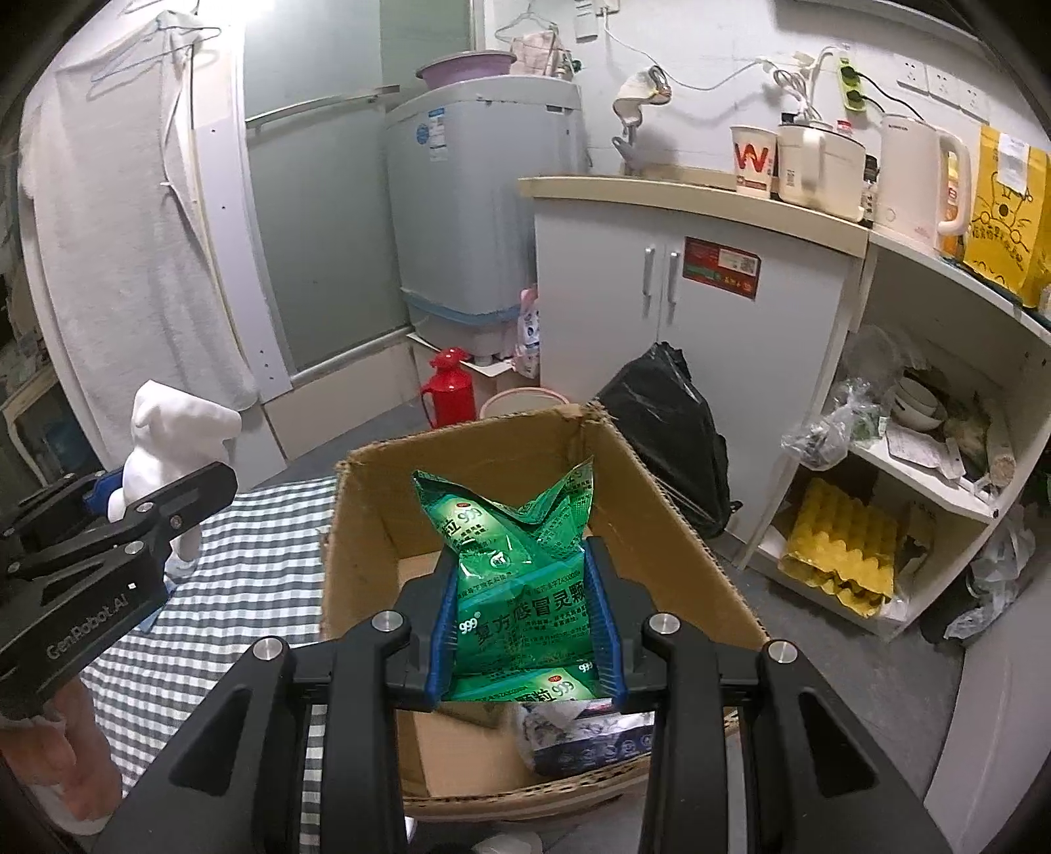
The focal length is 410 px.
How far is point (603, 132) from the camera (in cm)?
90.5
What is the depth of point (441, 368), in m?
1.04
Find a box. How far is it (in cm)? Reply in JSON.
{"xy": [461, 772], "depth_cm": 23.1}
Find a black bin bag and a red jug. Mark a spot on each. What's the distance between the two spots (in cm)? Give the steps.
Black bin bag: pixel (655, 404), depth ≈ 71.5 cm
Red jug: pixel (450, 389), depth ≈ 104.6 cm
Gap in the image plane ≈ 43.6 cm
Depth gap = 104.6 − 71.5 = 33.1 cm
Total distance = √(gap in the image plane² + depth gap²) = √(43.6² + 33.1²) = 54.7 cm
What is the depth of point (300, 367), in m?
1.20
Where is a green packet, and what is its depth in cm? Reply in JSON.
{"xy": [519, 585], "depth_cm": 9.6}
